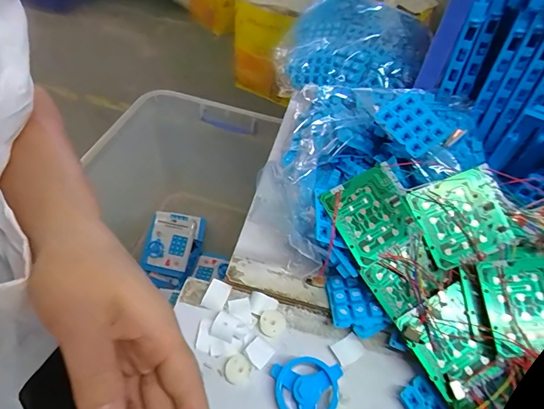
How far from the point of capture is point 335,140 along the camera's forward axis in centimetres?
39.5

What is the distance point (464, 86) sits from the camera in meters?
0.479

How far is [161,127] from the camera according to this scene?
49.37 inches

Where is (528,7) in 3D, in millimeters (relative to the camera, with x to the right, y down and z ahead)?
(269, -206, 384)

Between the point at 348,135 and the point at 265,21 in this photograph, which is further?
the point at 265,21

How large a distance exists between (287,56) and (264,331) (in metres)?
0.410

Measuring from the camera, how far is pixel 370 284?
30.8 cm

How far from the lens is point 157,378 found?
21.2 cm

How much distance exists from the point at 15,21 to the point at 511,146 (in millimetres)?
467

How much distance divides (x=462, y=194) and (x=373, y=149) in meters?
0.115

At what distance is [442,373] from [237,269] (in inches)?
7.54

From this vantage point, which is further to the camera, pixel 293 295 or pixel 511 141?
pixel 511 141

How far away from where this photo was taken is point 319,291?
1.127 ft

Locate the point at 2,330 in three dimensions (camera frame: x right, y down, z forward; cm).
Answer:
(-16.6, 7.8, 22.5)

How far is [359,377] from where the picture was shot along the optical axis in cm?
30.7

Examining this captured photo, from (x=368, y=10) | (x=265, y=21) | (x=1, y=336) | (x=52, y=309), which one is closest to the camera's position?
(x=52, y=309)

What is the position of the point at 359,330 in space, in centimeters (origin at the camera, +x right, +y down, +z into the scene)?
(7.7, 11.0, 32.0)

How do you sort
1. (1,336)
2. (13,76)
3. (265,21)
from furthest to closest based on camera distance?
(265,21), (13,76), (1,336)

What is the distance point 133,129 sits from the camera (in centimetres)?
123.2

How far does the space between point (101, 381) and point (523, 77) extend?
507 millimetres

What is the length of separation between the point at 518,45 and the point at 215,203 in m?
1.012

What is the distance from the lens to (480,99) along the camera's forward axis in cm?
45.3
